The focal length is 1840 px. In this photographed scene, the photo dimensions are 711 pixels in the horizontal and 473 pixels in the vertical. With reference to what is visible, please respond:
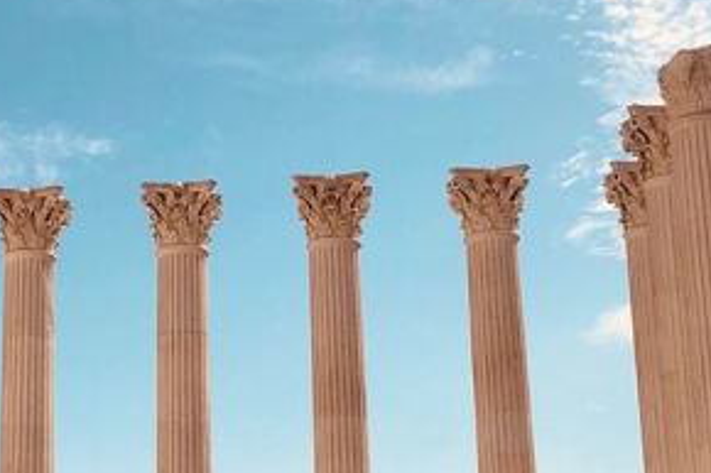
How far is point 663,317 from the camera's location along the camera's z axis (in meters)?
51.9

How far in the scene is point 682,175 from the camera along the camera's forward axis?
45.3 metres

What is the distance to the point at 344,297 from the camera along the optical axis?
2197 inches

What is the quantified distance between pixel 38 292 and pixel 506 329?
46.2ft

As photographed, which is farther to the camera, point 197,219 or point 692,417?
point 197,219

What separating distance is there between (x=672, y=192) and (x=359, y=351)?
11.9 meters

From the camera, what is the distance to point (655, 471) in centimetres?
5317

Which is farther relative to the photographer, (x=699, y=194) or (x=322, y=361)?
(x=322, y=361)

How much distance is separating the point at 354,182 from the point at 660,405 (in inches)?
450

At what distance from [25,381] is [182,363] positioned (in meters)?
4.70

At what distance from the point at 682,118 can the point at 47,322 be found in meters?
20.4

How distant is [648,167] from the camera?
5214 centimetres

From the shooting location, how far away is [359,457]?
54.1 metres

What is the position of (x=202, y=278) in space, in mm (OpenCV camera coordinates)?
(-4650, 1269, 55746)

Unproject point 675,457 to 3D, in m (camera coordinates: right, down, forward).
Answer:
(8.69, 6.03, 51.31)

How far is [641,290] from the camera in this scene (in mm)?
54982

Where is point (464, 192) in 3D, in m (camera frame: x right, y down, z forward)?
(3.29, -1.34, 56.43)

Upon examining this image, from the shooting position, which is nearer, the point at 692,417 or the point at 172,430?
the point at 692,417

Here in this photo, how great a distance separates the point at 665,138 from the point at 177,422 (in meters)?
16.0

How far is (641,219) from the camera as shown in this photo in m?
55.6

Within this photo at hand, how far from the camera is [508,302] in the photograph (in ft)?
181
